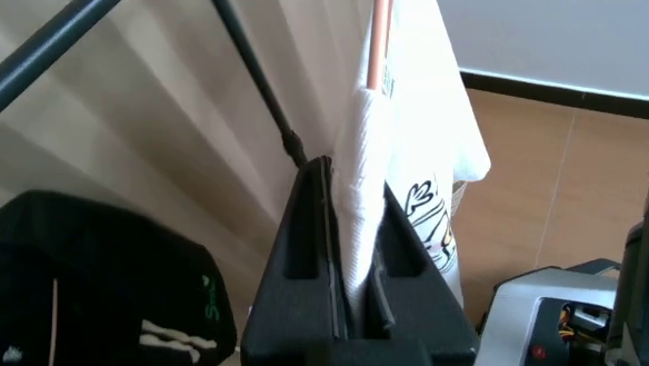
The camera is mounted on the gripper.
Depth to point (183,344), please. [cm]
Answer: 47.5 cm
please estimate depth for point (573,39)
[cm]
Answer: 126.5 cm
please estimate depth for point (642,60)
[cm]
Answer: 122.9 cm
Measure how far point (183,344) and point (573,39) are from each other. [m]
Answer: 1.490 m
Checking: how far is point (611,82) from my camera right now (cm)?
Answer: 132.5 cm
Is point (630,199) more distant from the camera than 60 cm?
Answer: yep
